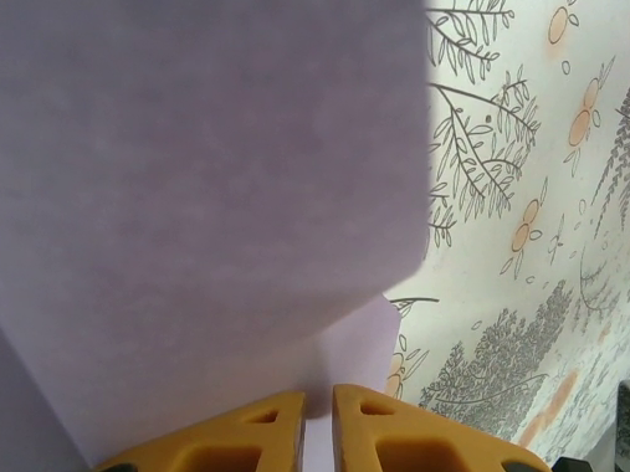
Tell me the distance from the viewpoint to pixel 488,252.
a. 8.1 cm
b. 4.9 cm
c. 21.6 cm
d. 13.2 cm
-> d
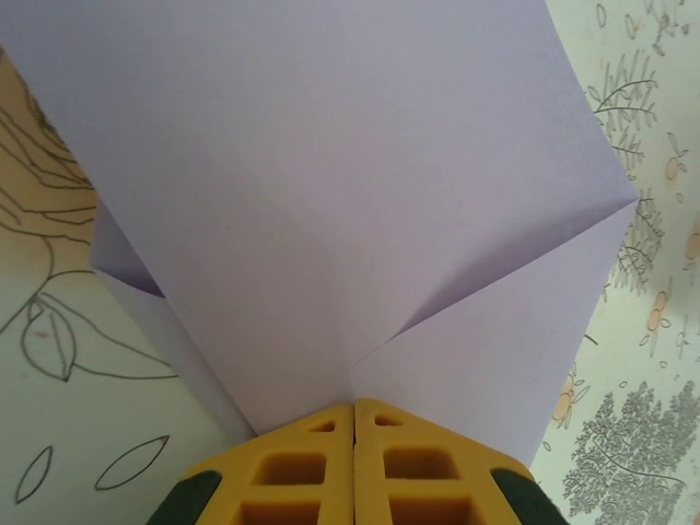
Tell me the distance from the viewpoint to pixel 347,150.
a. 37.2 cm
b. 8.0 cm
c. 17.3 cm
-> b
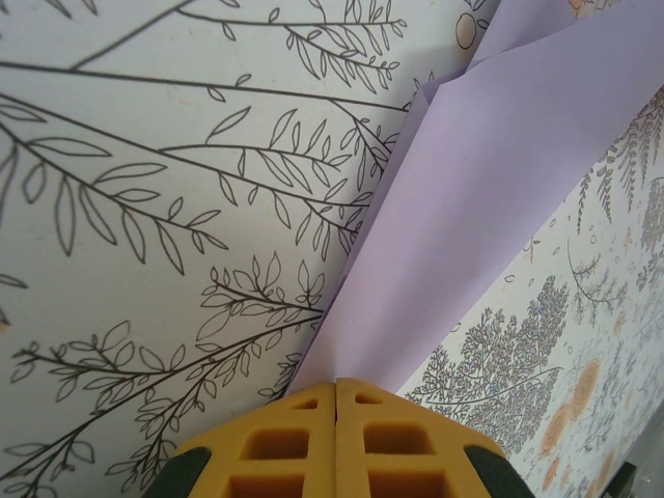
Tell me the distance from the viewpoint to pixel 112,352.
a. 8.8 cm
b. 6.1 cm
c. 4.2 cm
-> b
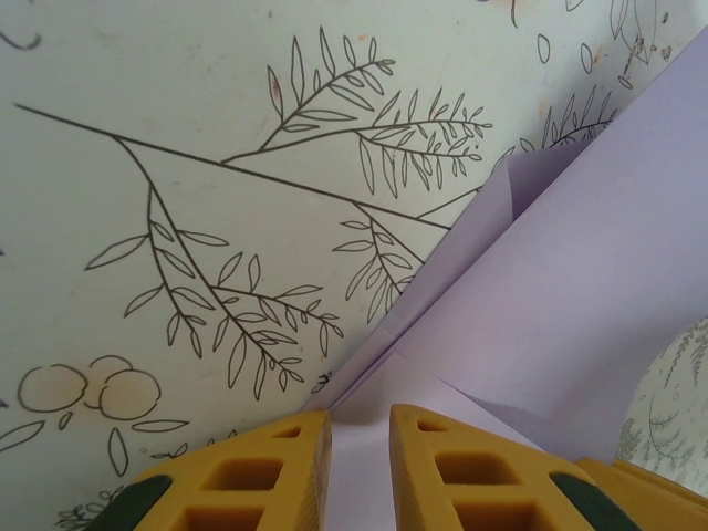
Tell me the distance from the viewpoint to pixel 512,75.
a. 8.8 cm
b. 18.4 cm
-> a
